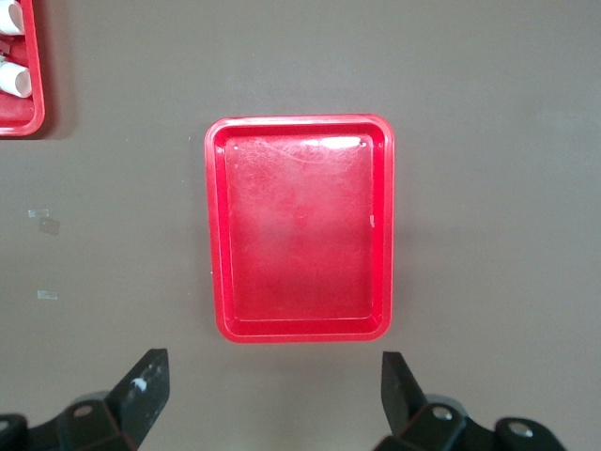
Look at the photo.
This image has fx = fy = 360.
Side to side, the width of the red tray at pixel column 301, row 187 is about 26.5cm.
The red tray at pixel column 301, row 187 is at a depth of 54.5cm.
